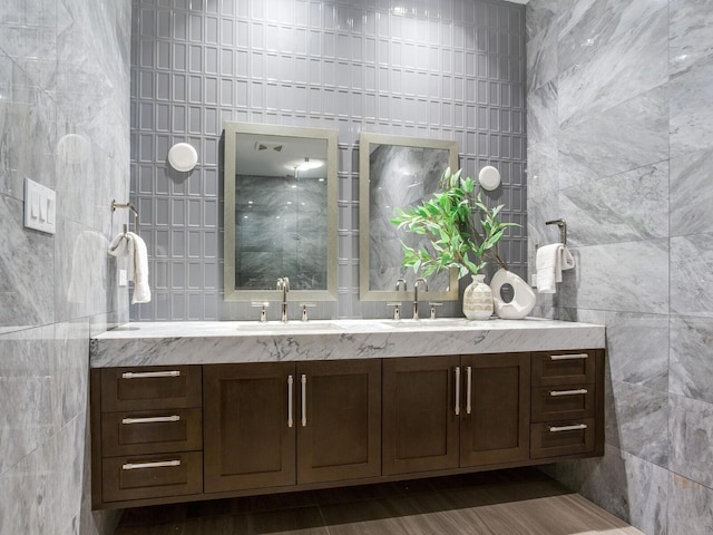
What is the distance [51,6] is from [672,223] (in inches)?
95.6

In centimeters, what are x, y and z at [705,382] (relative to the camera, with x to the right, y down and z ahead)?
(140, 46, 186)

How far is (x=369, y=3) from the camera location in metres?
2.80

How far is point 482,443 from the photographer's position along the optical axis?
7.32 ft

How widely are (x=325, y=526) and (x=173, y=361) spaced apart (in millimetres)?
1048

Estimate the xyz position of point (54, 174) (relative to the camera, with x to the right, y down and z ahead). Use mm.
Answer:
(-915, -281, 1411)

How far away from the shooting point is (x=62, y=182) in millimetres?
1487

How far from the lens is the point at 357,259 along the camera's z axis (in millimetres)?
2754

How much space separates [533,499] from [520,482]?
217mm

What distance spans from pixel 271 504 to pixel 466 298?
1.54m

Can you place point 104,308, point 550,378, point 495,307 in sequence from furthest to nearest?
point 495,307, point 550,378, point 104,308

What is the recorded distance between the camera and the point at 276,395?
6.47 feet

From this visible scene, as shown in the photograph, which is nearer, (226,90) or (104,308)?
(104,308)

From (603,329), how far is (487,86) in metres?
1.66

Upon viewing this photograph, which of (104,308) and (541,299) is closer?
(104,308)

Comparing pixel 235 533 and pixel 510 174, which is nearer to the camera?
pixel 235 533

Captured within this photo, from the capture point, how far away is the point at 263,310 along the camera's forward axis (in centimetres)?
255

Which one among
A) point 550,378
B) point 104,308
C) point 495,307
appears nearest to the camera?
point 104,308

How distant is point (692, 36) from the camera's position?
1.94 meters

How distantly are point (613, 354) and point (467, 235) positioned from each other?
1.03m

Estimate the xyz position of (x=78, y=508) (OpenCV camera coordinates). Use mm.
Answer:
(-969, 840, 1626)

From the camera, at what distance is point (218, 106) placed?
257cm

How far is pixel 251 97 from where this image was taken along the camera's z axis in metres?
2.62
